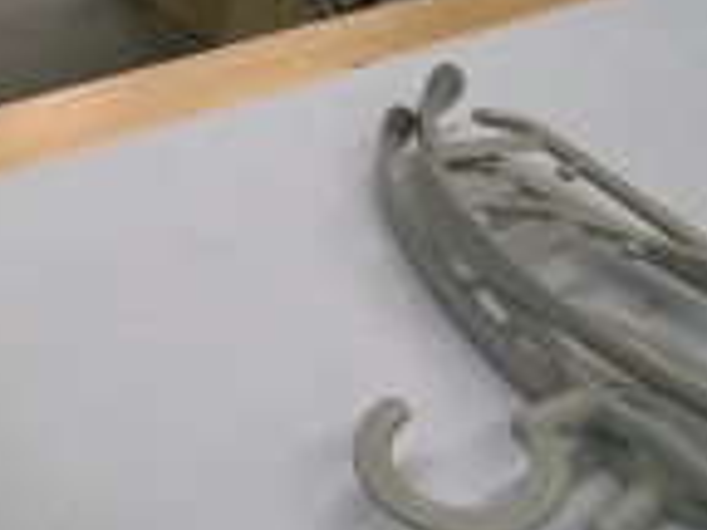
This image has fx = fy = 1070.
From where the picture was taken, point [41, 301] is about 0.40 m away.
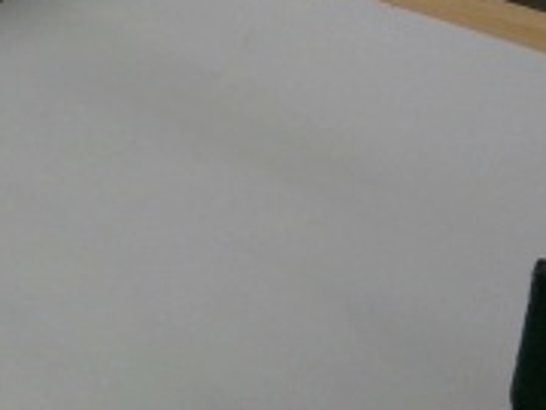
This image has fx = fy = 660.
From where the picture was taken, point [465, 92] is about 0.38 m away.
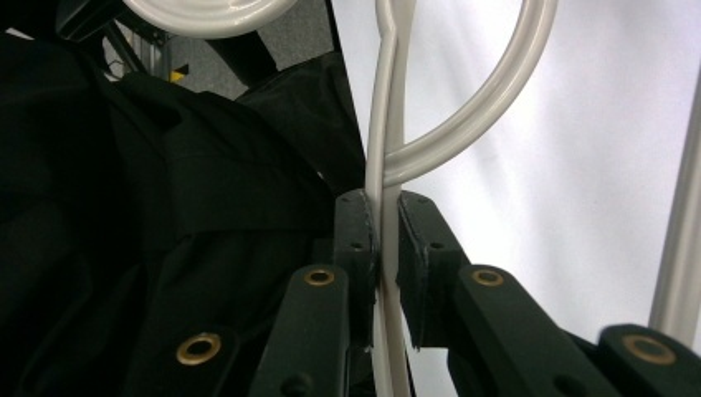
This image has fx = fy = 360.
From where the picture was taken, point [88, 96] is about 0.28 m away.
